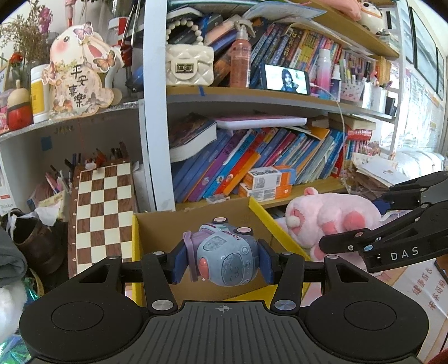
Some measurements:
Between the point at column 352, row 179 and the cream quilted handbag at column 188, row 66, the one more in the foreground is the cream quilted handbag at column 188, row 66.
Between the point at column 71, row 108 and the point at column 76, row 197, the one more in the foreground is the point at column 71, row 108.
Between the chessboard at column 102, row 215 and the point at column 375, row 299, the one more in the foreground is the point at column 375, row 299.
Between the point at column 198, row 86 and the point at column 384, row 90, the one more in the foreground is the point at column 198, row 86.
